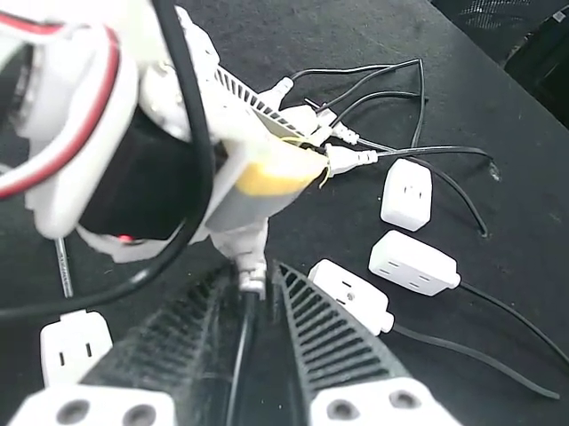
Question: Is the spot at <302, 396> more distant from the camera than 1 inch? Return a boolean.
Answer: True

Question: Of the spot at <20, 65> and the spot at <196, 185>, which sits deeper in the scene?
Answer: spot at <196, 185>

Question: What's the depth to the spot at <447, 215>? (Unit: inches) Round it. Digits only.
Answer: 12

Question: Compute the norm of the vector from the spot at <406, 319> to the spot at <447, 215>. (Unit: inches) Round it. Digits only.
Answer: 4

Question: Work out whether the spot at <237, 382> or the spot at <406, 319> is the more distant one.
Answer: spot at <406, 319>

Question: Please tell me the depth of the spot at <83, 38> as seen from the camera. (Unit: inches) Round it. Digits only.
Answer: 3

